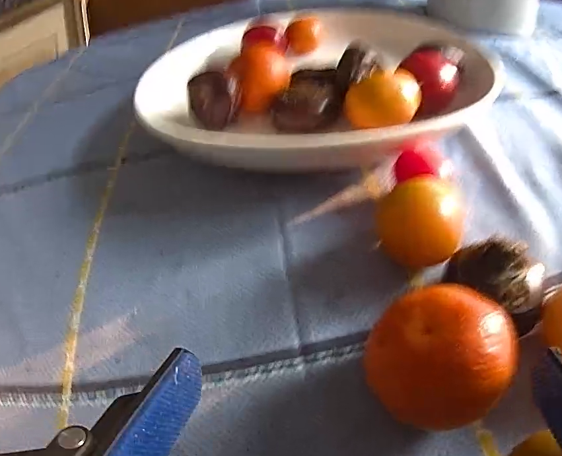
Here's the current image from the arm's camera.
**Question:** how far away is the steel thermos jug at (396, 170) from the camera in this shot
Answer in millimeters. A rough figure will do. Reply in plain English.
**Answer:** I can't find the steel thermos jug in this picture.

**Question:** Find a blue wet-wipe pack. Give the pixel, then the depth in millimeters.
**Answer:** This photo doesn't show any blue wet-wipe pack.

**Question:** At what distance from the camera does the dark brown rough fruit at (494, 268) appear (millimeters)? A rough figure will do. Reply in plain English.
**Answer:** Around 130 mm.

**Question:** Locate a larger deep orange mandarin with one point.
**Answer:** (441, 356)

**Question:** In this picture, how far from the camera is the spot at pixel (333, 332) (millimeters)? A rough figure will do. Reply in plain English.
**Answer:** That's 152 mm.

